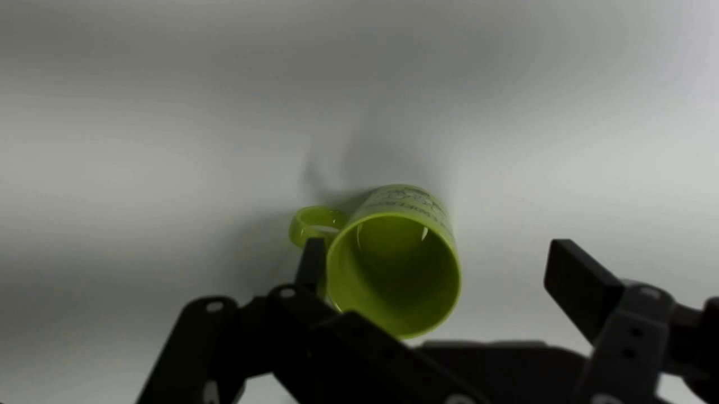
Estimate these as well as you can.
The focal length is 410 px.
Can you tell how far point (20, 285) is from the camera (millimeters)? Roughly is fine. 426 mm
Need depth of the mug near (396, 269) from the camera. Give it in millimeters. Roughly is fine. 336 mm
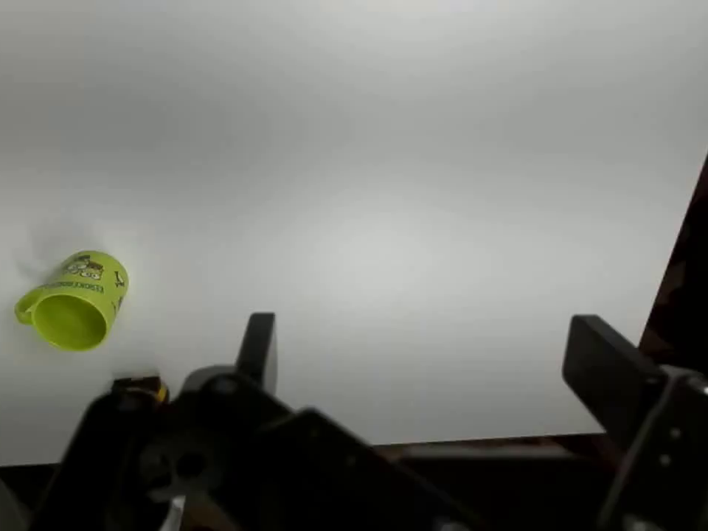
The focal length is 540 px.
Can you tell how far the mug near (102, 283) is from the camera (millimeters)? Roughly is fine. 625 mm
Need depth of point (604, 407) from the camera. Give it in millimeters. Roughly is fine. 143 mm
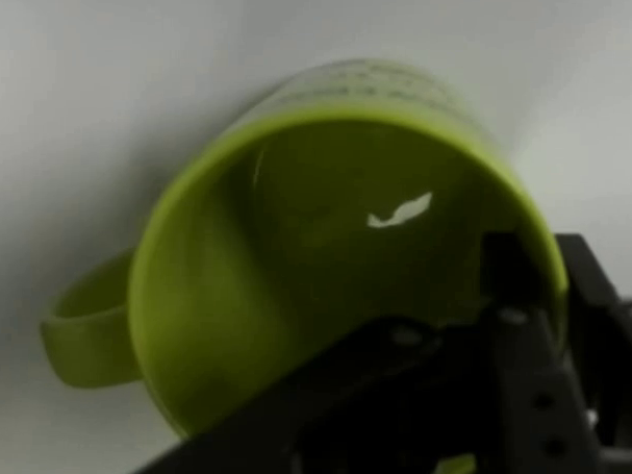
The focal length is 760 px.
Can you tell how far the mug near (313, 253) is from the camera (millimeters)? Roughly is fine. 237 mm
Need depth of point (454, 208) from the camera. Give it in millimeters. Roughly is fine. 229 mm
